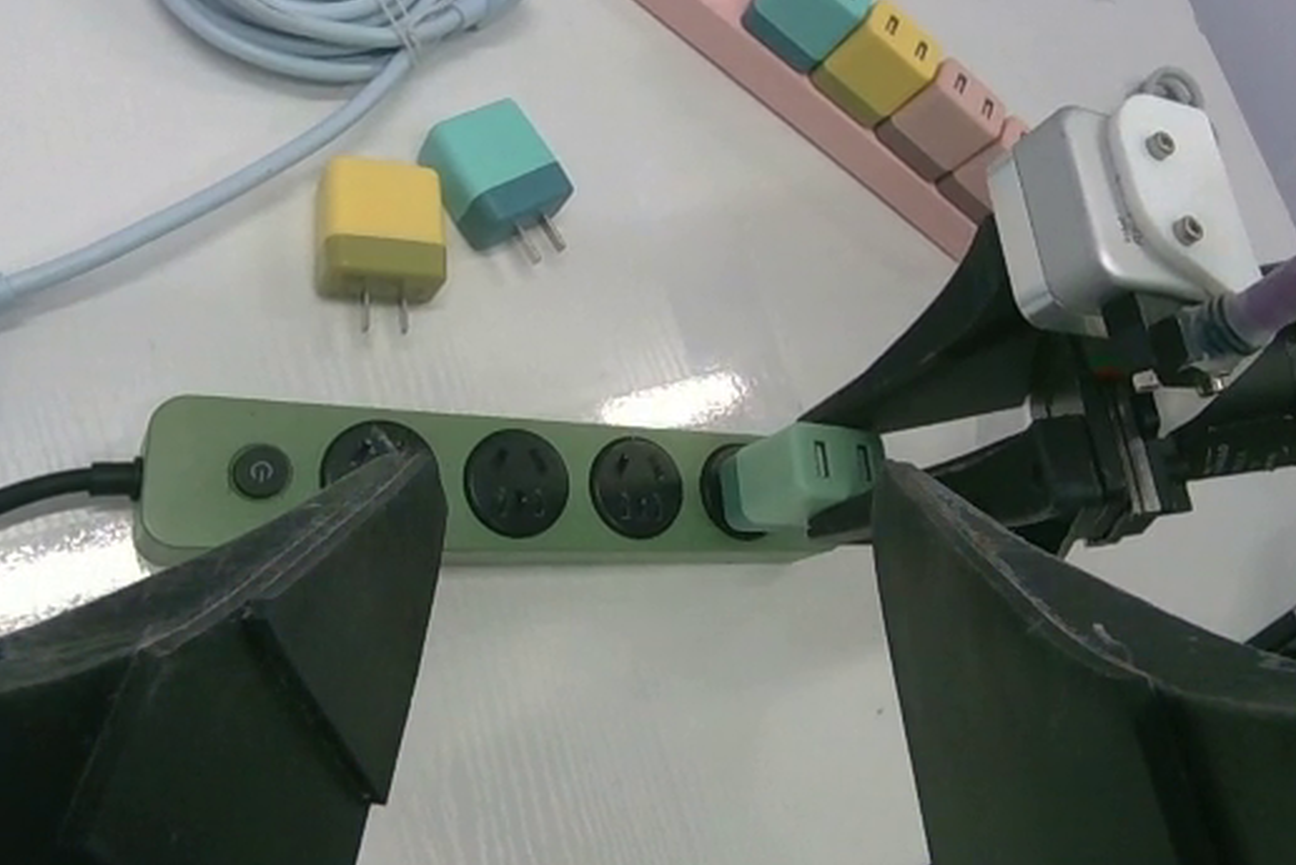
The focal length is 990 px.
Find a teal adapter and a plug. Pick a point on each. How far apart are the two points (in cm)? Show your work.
Teal adapter: at (808, 6), depth ≈ 43.5 cm
Plug: at (379, 206), depth ≈ 33.7 cm
Difference in the image plane ≈ 19.1 cm
Depth difference = 43.5 - 33.7 = 9.8 cm
Straight-line distance = sqrt(difference in the image plane^2 + depth difference^2) = sqrt(19.1^2 + 9.8^2) = 21.5 cm
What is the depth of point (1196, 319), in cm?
18.4
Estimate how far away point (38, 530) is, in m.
0.28
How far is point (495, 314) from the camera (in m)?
0.38
